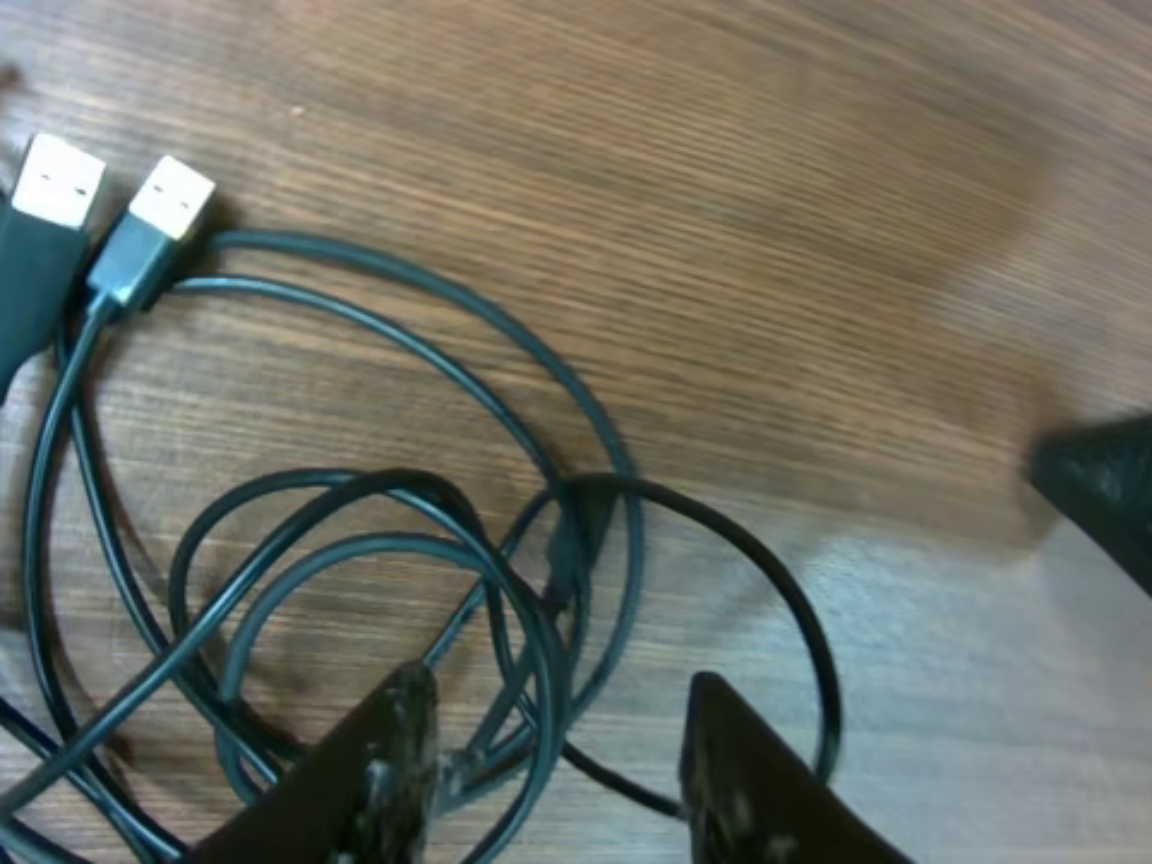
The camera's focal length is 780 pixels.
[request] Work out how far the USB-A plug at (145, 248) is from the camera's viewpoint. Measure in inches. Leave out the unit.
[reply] 5.9
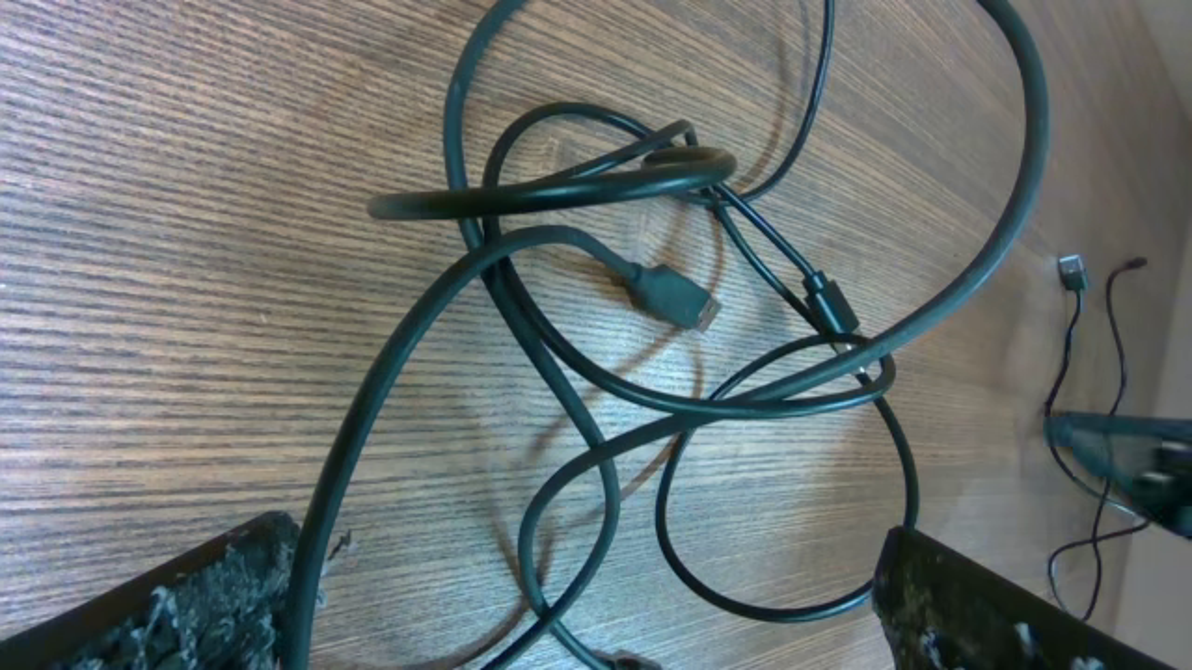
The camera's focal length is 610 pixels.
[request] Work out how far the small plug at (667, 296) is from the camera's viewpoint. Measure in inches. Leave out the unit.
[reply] 7.5
